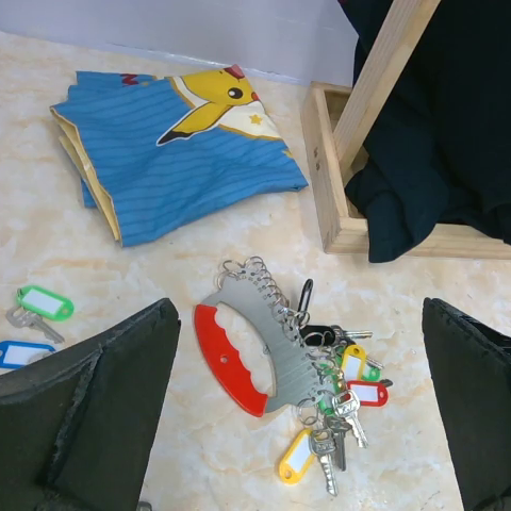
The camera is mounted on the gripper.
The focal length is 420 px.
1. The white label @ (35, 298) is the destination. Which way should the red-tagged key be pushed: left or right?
left
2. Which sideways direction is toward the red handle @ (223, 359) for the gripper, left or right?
left
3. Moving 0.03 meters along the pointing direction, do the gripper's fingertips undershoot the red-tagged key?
yes
